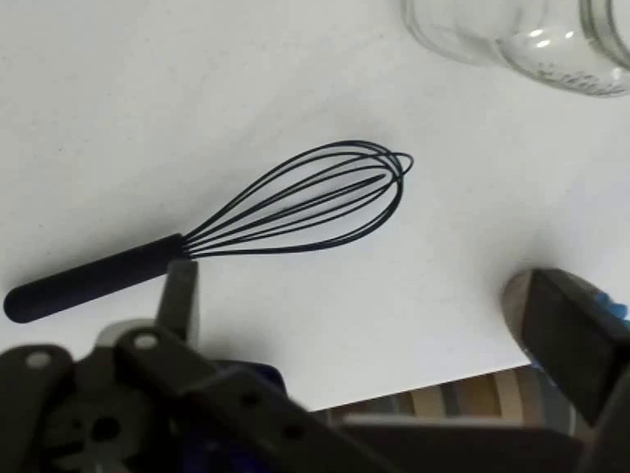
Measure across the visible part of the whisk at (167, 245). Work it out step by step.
Real size: about 26.5 cm
Edge pixels: (7, 295), (407, 171)
Size in the image = sqrt((407 - 7)^2 + (295 - 171)^2) = 419 px
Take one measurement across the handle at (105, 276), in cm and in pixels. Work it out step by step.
Real size: about 12.1 cm
Edge pixels: (4, 310), (184, 250)
Size in the image = sqrt((184 - 4)^2 + (310 - 250)^2) = 190 px
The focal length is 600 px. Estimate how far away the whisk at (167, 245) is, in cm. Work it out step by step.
Distance from the camera = focal length * real size / size in the image = 600 * 26.5 / 419 = 37.9 cm
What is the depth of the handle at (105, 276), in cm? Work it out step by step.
Distance from the camera = focal length * real size / size in the image = 600 * 12.1 / 190 = 38.2 cm
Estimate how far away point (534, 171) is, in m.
0.391
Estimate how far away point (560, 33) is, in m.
0.210
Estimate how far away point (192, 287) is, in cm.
14.0
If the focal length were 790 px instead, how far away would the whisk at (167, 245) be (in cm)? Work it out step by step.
Distance from the camera = focal length * real size / size in the image = 790 * 26.5 / 419 = 50.0 cm
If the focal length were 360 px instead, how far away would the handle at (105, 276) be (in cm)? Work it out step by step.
Distance from the camera = focal length * real size / size in the image = 360 * 12.1 / 190 = 22.9 cm
